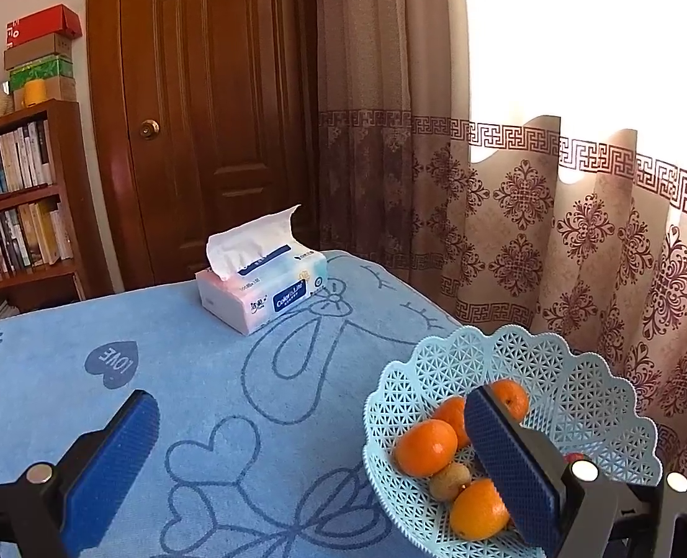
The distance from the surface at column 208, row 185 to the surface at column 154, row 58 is 20.3 inches.
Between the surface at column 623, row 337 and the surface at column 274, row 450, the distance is 21.6 inches.
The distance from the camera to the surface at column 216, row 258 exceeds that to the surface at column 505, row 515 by 8.0 inches.
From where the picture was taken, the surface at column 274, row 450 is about 10.2 inches away.
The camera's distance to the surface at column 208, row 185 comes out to 50.3 inches.
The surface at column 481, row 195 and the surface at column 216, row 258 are 22.7 inches apart.
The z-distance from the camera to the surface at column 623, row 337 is 19.0 inches.
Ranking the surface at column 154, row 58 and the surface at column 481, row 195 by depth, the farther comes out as the surface at column 154, row 58.
